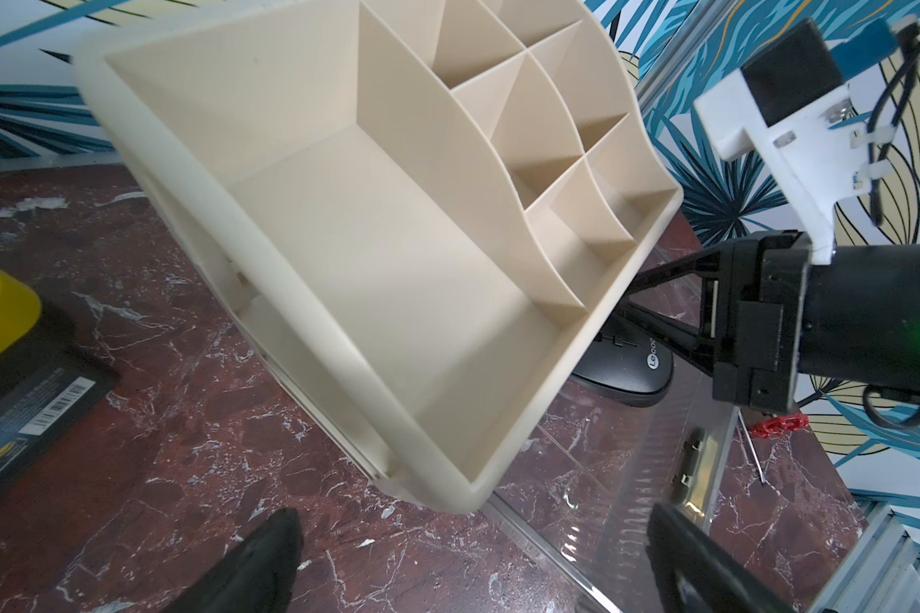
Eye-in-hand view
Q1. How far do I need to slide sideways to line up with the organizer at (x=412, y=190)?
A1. Just about 1.1 in to the left.

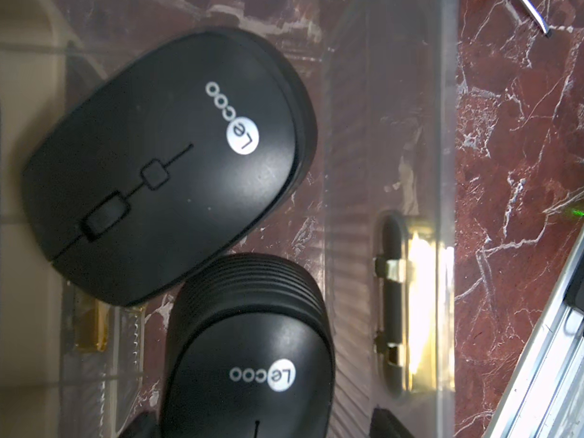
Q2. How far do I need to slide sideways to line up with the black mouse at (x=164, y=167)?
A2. Just about 1.1 in to the left.

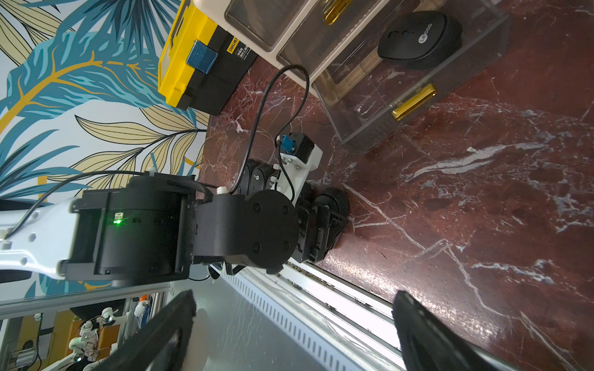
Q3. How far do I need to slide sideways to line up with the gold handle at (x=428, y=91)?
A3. Just about 5.9 in to the right.

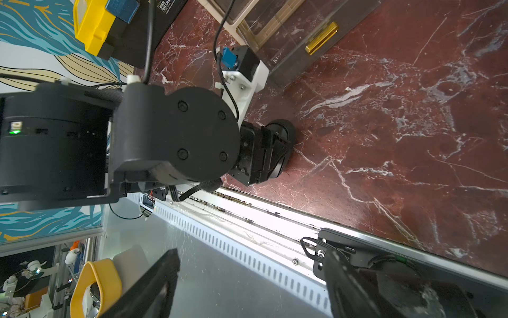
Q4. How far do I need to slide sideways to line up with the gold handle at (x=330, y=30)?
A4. Just about 4.4 in to the right.

